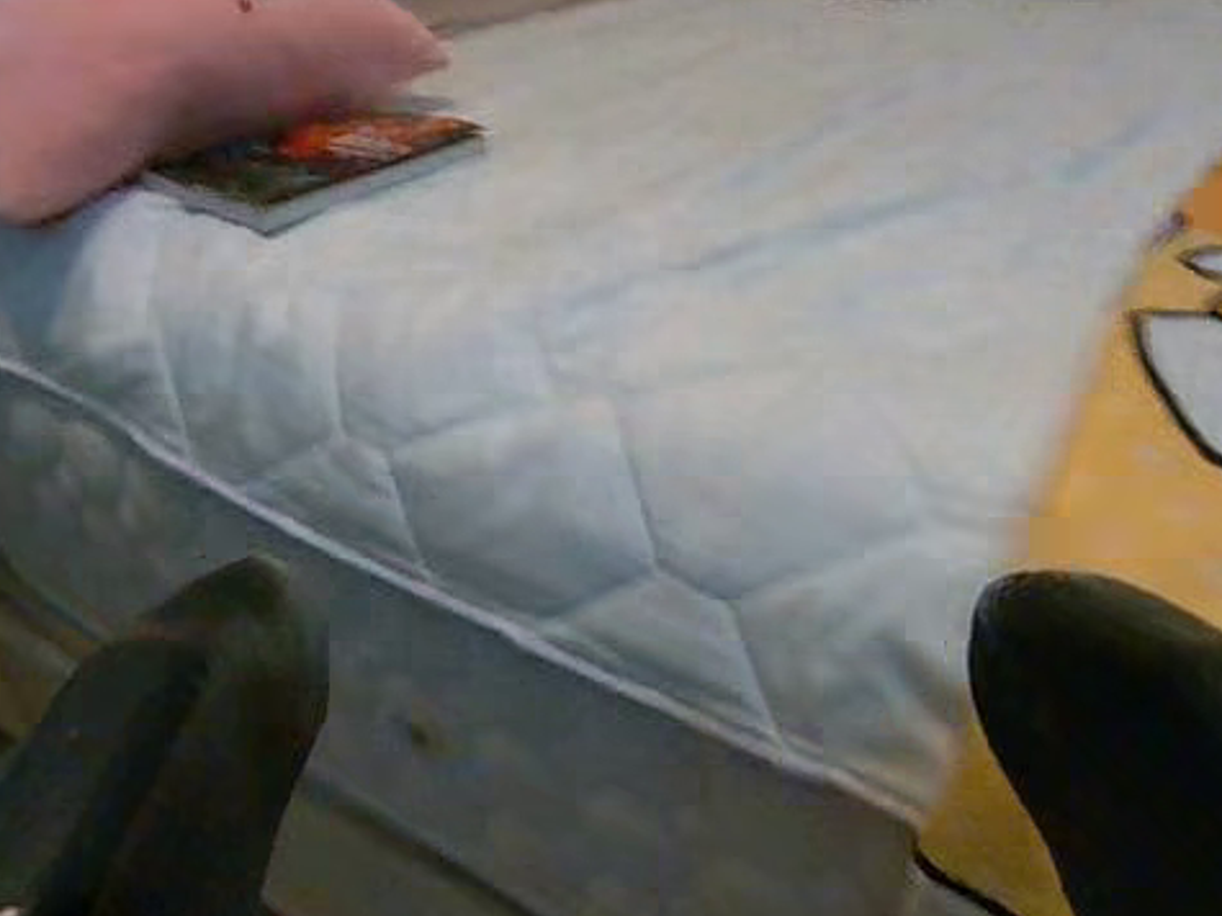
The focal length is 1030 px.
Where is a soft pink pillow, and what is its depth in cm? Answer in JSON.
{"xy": [29, 68], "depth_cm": 59.9}
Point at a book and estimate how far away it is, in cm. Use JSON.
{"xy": [271, 183], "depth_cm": 61.1}
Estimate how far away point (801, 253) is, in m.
0.508
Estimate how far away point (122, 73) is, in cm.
62.8
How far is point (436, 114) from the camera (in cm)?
76.6
